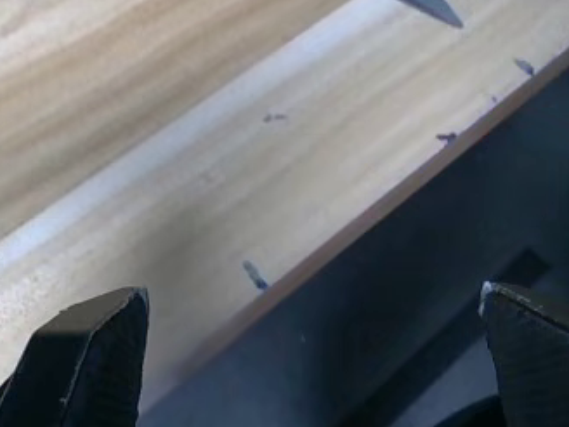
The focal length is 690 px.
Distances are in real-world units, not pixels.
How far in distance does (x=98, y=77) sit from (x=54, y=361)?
13.5 cm

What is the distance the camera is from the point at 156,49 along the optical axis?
200mm

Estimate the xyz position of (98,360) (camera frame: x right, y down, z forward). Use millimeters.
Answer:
(-22, 17, 77)

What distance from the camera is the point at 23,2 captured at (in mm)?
207

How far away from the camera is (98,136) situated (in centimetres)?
18.4

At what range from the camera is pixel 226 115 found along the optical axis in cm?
18.9

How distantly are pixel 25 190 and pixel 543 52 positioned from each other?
0.15 meters

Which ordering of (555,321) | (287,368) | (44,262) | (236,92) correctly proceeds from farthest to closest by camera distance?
(287,368)
(236,92)
(44,262)
(555,321)

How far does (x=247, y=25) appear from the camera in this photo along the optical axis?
20.5 cm

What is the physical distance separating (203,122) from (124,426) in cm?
11.5

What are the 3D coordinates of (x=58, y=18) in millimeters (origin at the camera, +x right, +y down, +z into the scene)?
(-68, -58, 204)

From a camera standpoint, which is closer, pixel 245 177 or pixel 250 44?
pixel 245 177

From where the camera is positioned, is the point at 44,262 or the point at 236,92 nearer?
the point at 44,262

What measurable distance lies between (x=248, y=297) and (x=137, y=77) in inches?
2.91

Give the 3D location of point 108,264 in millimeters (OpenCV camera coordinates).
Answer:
(-44, 13, 166)

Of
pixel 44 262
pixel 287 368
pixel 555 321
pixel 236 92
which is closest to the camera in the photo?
pixel 555 321

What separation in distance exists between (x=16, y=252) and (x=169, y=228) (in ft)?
0.12

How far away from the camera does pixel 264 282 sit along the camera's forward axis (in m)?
0.17

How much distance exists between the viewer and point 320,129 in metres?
0.19

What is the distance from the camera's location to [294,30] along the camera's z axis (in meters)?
0.20

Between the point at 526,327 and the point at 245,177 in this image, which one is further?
the point at 245,177

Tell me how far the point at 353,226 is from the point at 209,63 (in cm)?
6.3

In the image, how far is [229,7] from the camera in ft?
0.68
